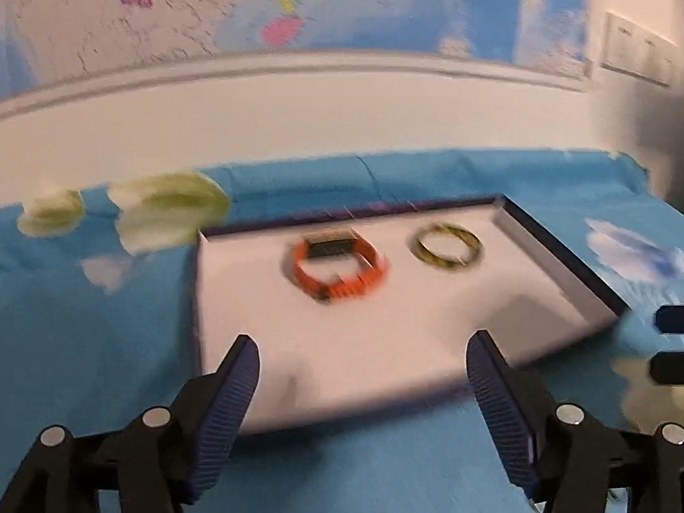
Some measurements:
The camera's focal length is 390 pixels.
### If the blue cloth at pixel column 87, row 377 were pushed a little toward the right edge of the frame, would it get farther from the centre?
No.

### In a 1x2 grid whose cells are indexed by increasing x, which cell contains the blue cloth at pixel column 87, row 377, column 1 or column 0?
Column 0.

